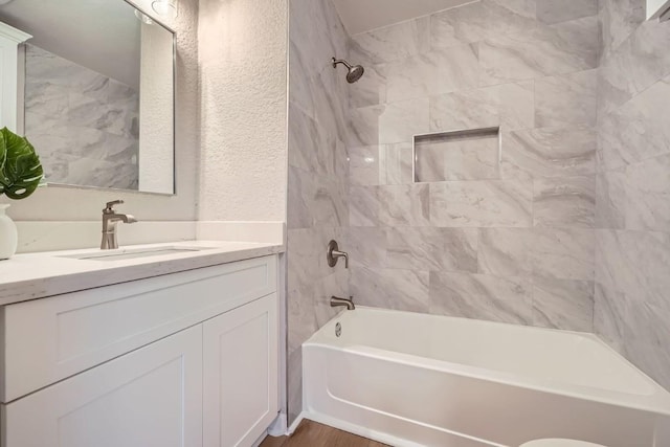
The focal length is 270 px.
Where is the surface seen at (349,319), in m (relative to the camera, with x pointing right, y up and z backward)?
(0.10, -0.67, -1.86)

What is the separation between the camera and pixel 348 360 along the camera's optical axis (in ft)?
4.42

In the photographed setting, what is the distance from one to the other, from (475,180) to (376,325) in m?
1.21

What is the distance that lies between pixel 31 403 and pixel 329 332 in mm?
1278

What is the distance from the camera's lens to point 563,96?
5.16ft

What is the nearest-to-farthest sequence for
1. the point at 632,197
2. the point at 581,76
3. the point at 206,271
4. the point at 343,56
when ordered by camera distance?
the point at 206,271 < the point at 632,197 < the point at 581,76 < the point at 343,56

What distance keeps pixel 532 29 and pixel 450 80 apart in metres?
0.51

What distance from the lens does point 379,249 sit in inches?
79.8

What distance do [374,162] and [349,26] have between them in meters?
1.04

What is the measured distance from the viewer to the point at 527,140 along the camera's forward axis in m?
1.65

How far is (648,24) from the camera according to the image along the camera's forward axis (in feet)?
3.59

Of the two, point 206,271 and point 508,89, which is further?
point 508,89

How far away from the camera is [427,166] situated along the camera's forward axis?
6.29ft

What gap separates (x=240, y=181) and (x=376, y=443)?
144 centimetres

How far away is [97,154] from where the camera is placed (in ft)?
3.73

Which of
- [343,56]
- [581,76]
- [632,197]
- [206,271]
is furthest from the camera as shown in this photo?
[343,56]

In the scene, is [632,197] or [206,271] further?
[632,197]

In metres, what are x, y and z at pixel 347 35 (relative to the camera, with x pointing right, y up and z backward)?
(0.09, 1.45, -2.06)

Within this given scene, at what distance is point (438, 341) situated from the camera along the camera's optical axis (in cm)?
180

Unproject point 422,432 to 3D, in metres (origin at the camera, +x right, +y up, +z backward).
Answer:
(0.39, -0.94, -1.20)

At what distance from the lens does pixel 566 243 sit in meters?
1.57

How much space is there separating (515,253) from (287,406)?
5.20 ft
